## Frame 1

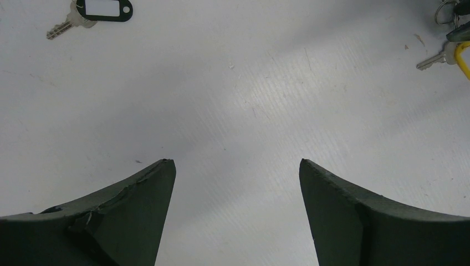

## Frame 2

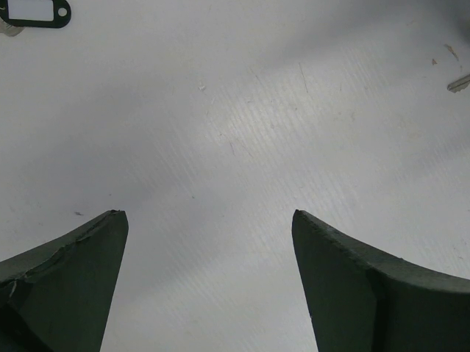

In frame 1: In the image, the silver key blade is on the right.
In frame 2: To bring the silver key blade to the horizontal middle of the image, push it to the left.
